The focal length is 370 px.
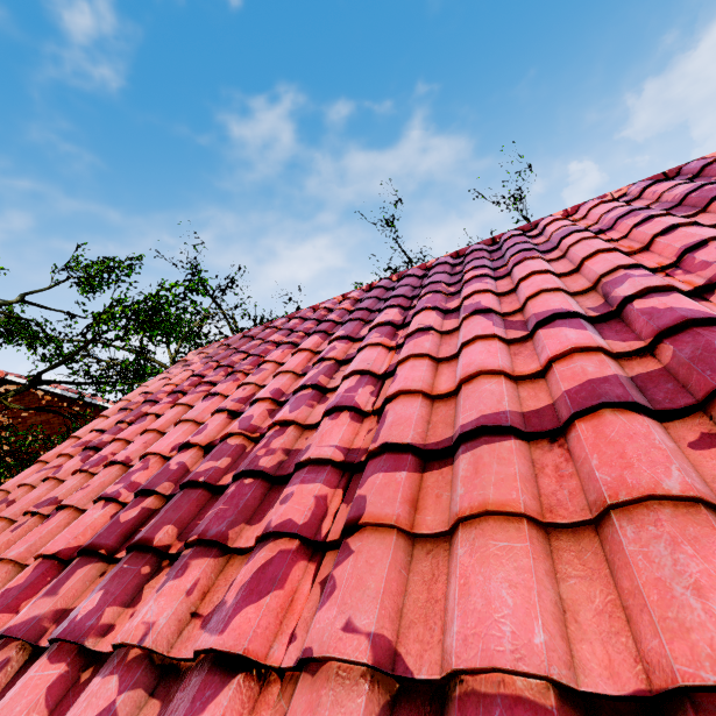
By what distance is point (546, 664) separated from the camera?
0.94 m

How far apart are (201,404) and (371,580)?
3.23m

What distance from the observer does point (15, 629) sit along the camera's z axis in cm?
198

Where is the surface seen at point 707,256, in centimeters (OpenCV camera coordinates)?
(216, -62, 228)

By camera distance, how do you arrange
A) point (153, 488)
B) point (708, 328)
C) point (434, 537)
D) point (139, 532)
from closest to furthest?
point (434, 537) → point (708, 328) → point (139, 532) → point (153, 488)

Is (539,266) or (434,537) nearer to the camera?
(434,537)

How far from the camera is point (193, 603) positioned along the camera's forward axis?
170 cm

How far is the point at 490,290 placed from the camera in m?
3.39

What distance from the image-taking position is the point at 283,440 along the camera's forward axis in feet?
8.54

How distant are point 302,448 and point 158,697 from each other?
4.43ft

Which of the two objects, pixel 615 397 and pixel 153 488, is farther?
pixel 153 488

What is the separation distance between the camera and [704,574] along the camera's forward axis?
3.09 feet

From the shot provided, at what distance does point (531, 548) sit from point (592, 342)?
125cm

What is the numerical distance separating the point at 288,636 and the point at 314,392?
1.88 meters

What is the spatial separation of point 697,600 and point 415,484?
3.32 feet

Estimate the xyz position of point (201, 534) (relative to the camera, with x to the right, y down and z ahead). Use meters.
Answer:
(-0.82, 0.93, 1.98)

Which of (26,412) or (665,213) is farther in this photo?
(26,412)

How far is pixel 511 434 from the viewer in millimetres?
1716

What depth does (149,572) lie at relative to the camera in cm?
205

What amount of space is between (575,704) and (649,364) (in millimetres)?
1513

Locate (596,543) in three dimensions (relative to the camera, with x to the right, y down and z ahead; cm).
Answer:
(78, 60, 122)

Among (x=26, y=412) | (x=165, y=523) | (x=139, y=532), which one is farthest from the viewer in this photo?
(x=26, y=412)

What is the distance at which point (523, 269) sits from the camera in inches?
135
